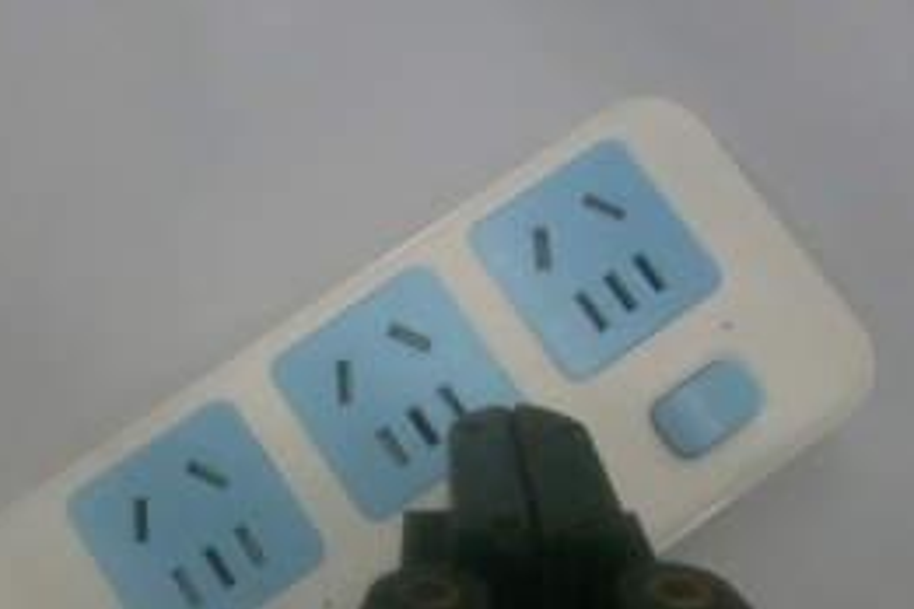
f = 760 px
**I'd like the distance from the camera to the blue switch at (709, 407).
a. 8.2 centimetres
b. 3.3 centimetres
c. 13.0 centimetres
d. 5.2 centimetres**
c.

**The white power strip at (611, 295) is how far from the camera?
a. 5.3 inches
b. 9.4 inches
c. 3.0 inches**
a.

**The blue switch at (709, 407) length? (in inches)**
0.7 inches.

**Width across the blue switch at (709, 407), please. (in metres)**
0.011 metres.

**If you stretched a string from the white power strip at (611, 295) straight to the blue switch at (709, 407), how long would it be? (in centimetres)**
2.6 centimetres.

